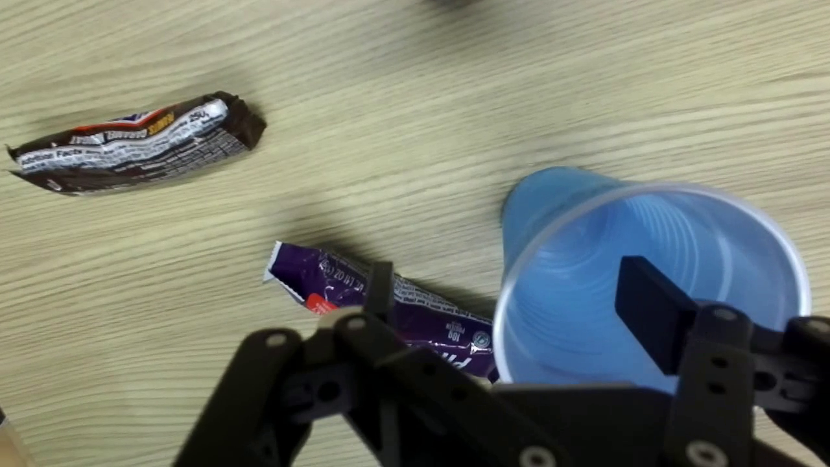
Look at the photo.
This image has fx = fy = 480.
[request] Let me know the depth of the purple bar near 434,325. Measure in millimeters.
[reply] Approx. 248 mm
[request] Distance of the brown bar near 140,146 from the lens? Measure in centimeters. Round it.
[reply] Approx. 23 cm
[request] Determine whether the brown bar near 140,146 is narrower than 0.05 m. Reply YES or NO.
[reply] YES
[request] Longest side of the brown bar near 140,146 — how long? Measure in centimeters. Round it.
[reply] Approx. 12 cm
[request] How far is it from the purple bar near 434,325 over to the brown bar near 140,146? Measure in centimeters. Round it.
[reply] Approx. 17 cm
